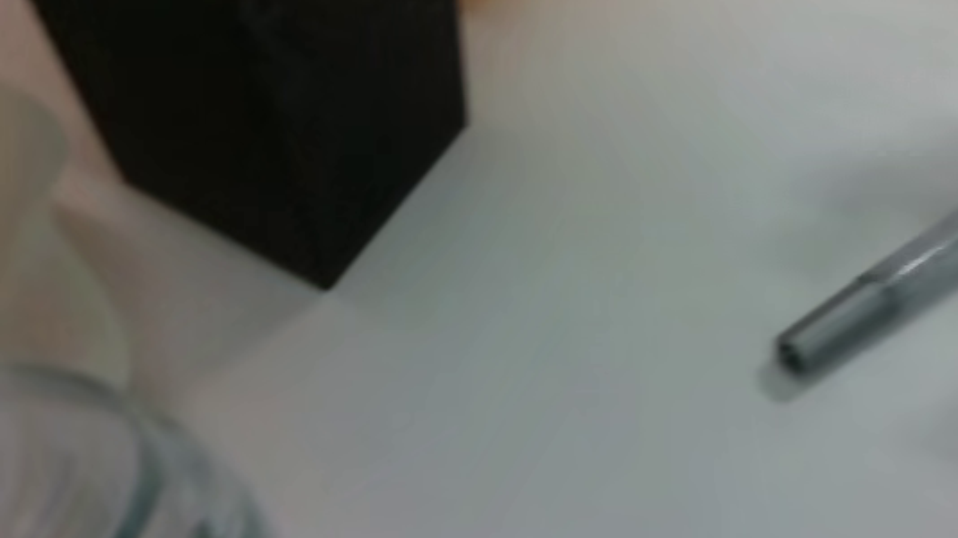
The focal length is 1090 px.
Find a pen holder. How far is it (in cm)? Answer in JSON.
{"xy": [271, 74], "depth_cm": 22.1}
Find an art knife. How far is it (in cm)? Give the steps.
Location: (942, 260)
Opposite edges: (923, 233), (957, 284)
Apparent span = √((957 - 923)² + (284 - 233)²) = 61 px
Actual span ≈ 1.7 cm
Depth = focal length · actual span / apparent span = 1090 · 1.7 / 61 = 30.4 cm
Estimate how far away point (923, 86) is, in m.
0.333
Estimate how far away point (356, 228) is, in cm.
28.6
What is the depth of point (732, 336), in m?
0.285
